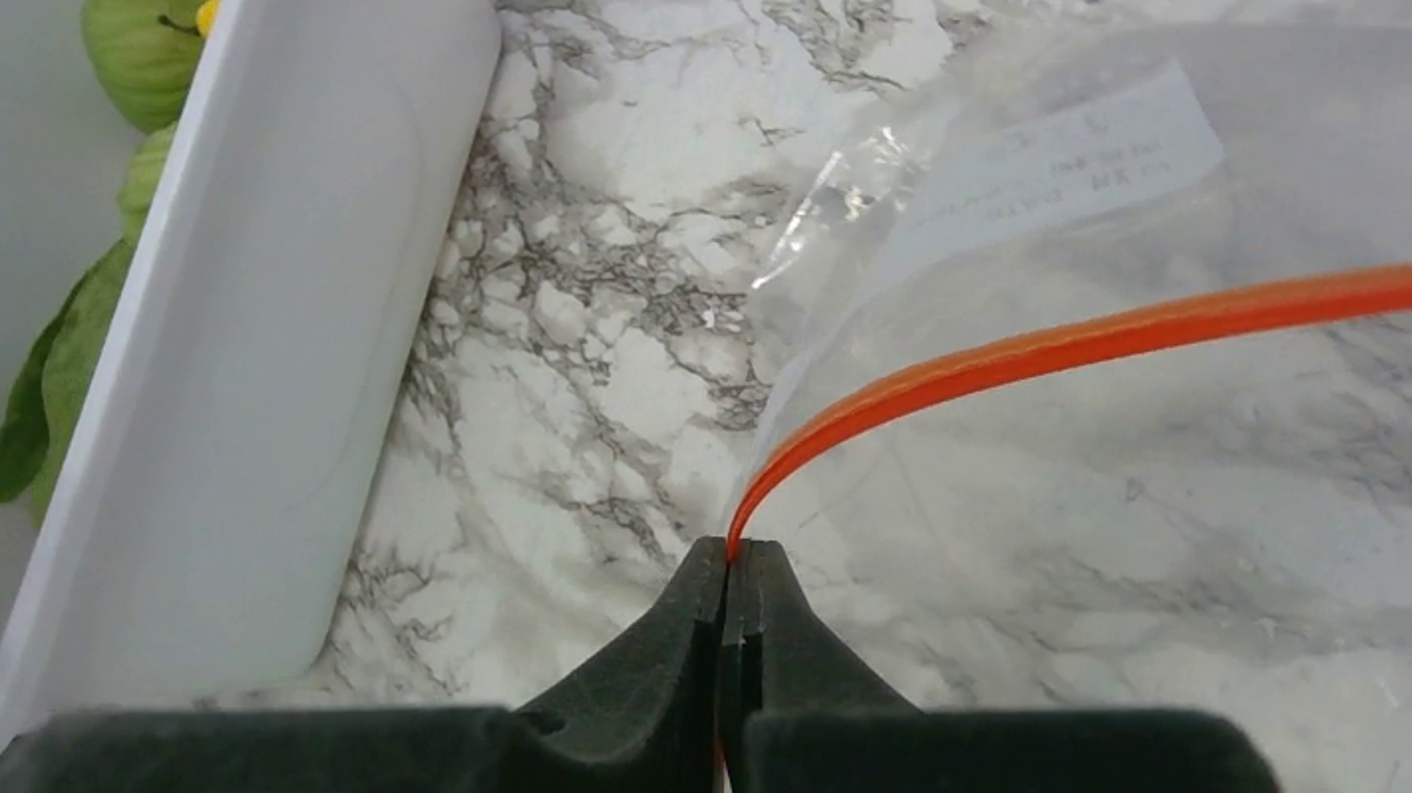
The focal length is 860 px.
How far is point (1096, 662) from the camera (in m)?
0.282
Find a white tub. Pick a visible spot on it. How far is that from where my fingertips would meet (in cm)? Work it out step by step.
Where the fingertips would meet: at (738, 553), depth ≈ 14.9 cm
White tub: at (160, 605), depth ≈ 34.0 cm
Forward = object depth - fingertip depth = 34.0 - 14.9 = 19.1 cm
Right of the fingertips ≈ -24.0 cm
Down from the fingertips ≈ 4.5 cm
Total distance = sqrt(forward^2 + right^2 + down^2) = sqrt(19.1^2 + (-24.0)^2 + 4.5^2) = 31.0 cm
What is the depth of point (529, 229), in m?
0.431
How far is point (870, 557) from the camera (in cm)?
32.2
